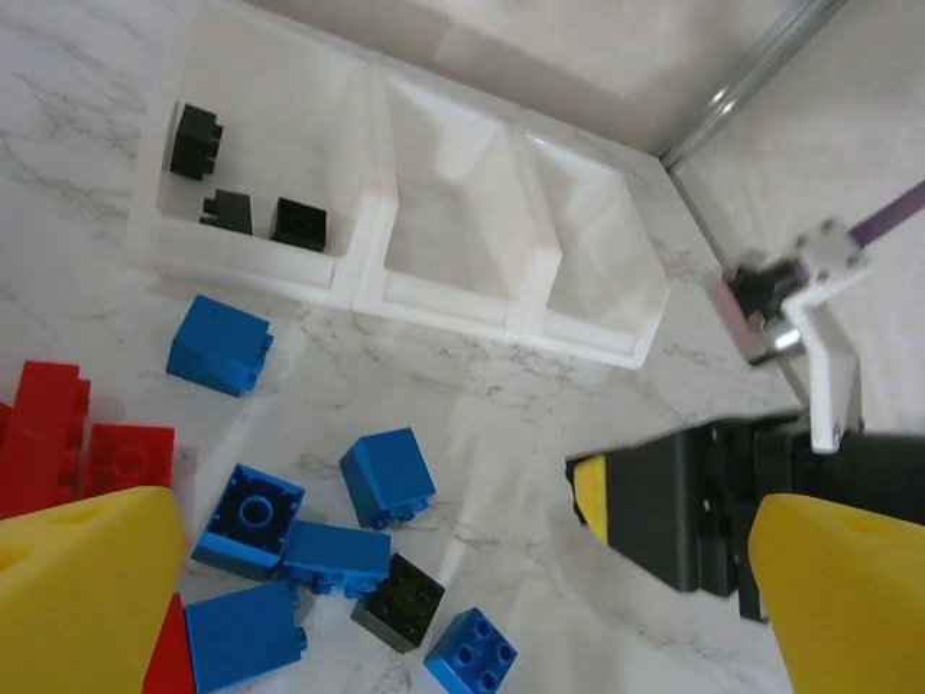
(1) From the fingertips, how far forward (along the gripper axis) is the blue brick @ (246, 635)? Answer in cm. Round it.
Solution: It's 6 centimeters.
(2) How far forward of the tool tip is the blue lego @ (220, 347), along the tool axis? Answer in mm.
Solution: 169 millimeters along the approach axis.
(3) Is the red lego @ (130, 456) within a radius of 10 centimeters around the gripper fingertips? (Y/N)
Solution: N.
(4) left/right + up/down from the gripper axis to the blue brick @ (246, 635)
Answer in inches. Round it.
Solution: The gripper should go 3 inches left and 5 inches down.
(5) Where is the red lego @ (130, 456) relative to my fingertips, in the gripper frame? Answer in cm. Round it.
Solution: In the end effector's own frame, reaching the red lego @ (130, 456) takes a move of 14 centimeters left, 9 centimeters down and 11 centimeters forward.
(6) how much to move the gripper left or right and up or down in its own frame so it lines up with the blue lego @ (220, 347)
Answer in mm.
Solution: The in-plane displacement from the gripper axis to the blue lego @ (220, 347) amounts to 121 millimeters left and 64 millimeters down.
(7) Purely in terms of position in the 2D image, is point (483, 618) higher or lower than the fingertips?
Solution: Point (483, 618) is lower in the 2D image.
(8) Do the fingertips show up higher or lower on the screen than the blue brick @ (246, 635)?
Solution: In the image, the fingertips appear higher than the blue brick @ (246, 635).
